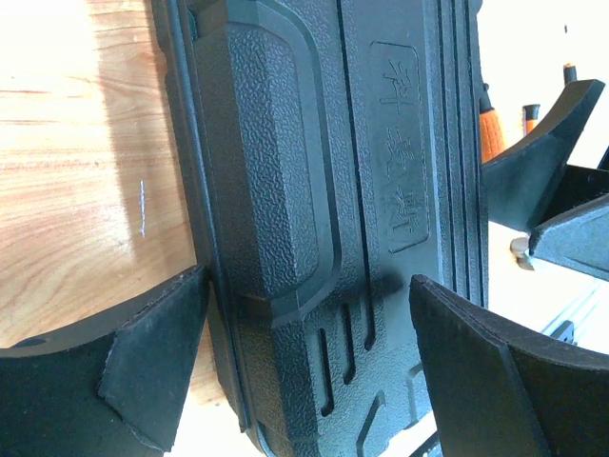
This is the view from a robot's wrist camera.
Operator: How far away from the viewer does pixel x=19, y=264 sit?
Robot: 122 millimetres.
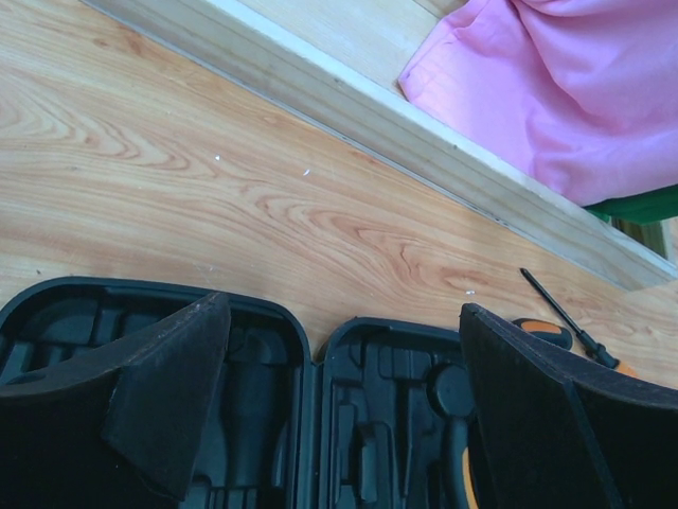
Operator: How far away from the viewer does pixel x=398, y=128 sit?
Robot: 310 millimetres.
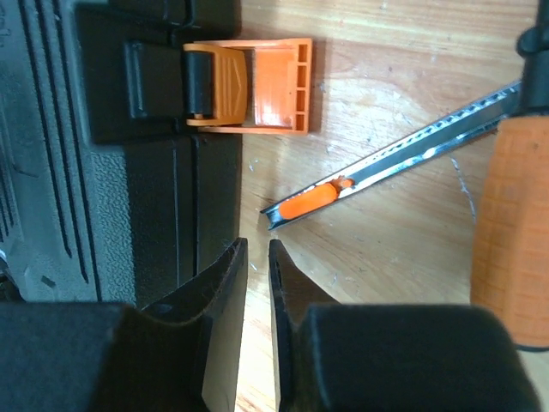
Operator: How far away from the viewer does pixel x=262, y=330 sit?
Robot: 184 millimetres.
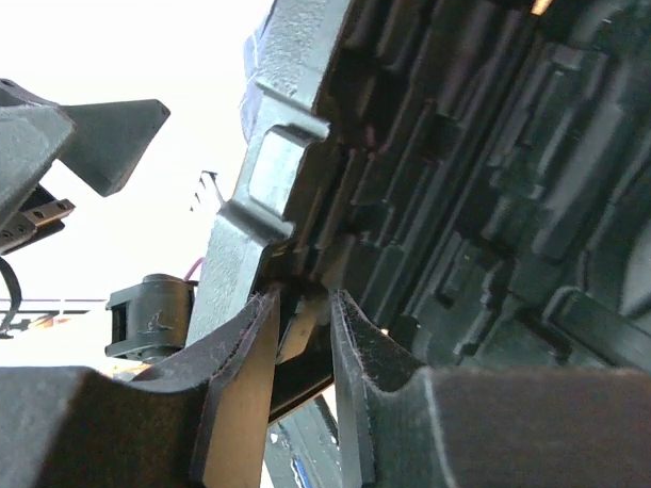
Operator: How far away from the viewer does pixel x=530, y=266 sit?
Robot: 219 millimetres.
